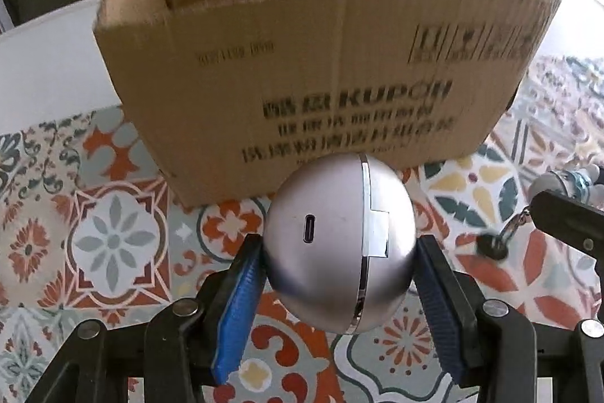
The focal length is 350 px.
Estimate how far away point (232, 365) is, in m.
0.071
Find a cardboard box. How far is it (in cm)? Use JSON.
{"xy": [266, 41], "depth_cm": 13.0}
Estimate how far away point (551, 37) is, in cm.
41.0
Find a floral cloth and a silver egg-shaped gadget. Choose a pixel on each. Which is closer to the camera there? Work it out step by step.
Floral cloth: at (79, 231), depth ≈ 20.3 cm
Silver egg-shaped gadget: at (338, 236), depth ≈ 10.3 cm
Comparison: 10.3 < 20.3
Closer to the camera: silver egg-shaped gadget
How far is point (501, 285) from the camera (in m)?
0.205
